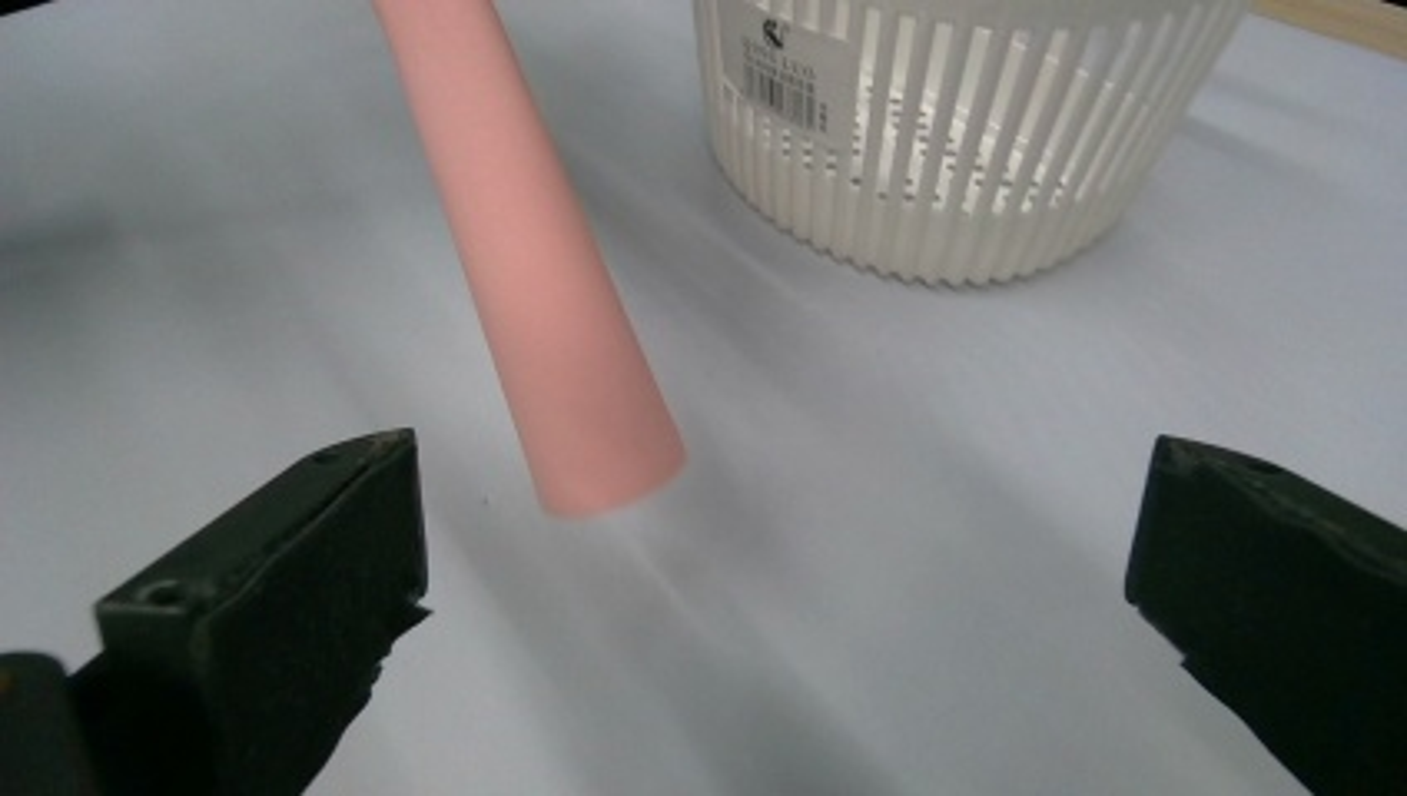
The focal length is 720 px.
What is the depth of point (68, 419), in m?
0.22
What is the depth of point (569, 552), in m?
0.18
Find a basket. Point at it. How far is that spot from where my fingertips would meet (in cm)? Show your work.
Where the fingertips would meet: at (759, 439), depth ≈ 11.2 cm
Basket: at (940, 131), depth ≈ 17.4 cm
Ahead = object depth - fingertip depth = 17.4 - 11.2 = 6.2 cm
Right of the fingertips ≈ 4.9 cm
Down from the fingertips ≈ -7.1 cm
Straight-line distance = sqrt(ahead^2 + right^2 + down^2) = sqrt(6.2^2 + 4.9^2 + (-7.1)^2) = 10.6 cm
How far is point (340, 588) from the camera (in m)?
0.07
